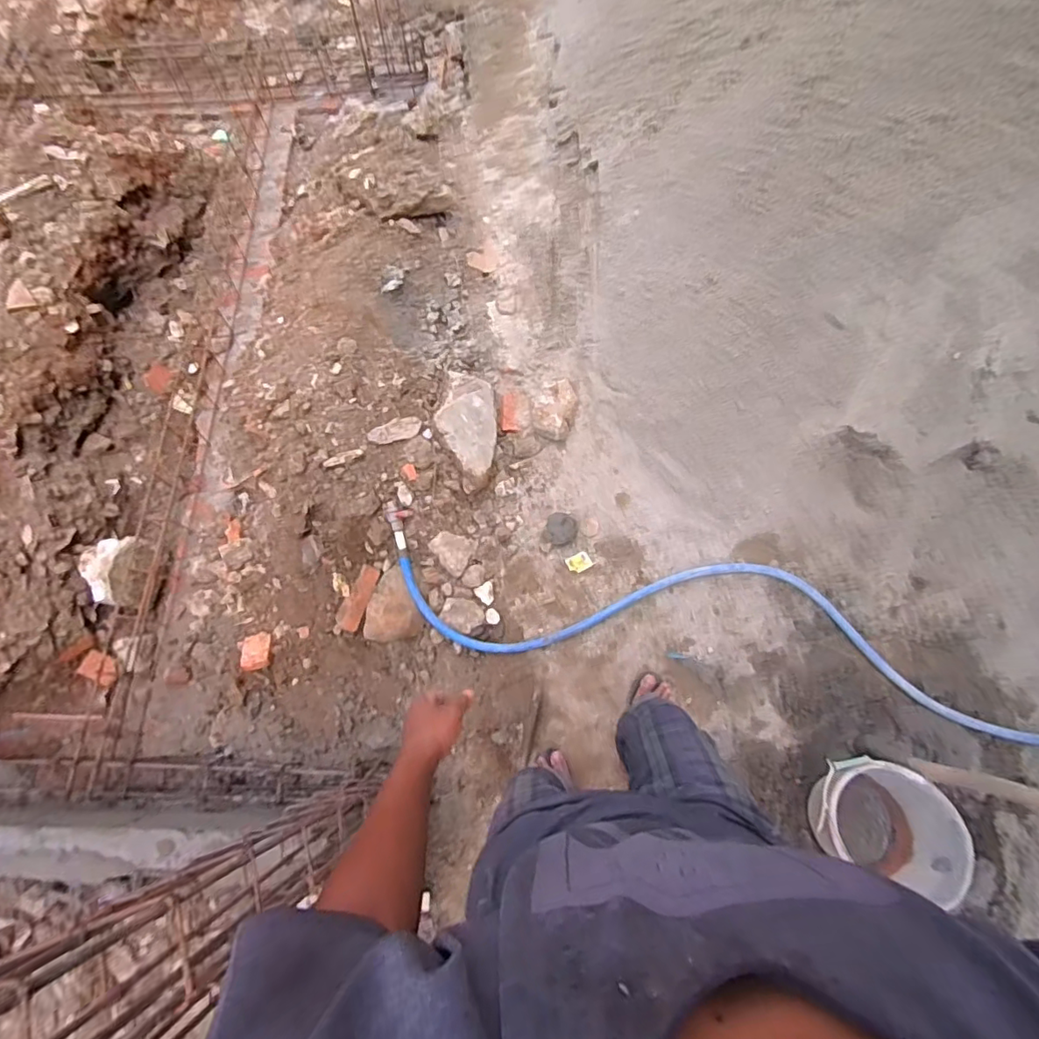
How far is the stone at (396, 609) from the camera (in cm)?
153.4
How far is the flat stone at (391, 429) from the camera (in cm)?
151.7
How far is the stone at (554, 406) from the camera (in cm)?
164.4
